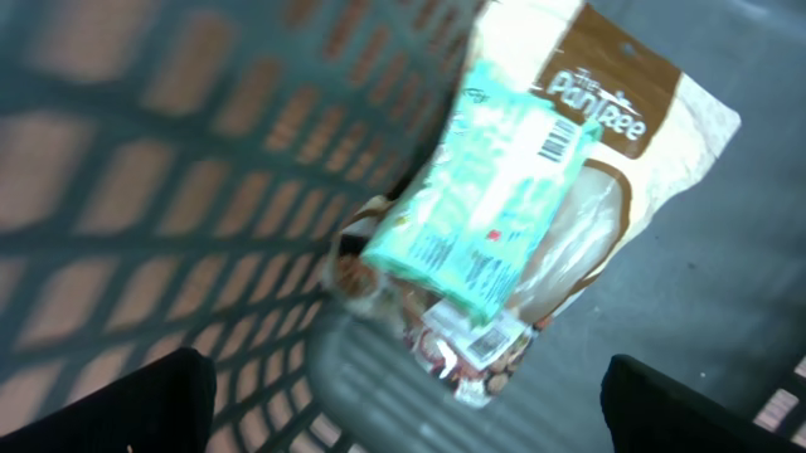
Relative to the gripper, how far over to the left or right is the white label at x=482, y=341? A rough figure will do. 5 centimetres right.
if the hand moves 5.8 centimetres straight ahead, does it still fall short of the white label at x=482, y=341 Yes.
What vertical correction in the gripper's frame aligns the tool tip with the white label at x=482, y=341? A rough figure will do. 9 centimetres down.
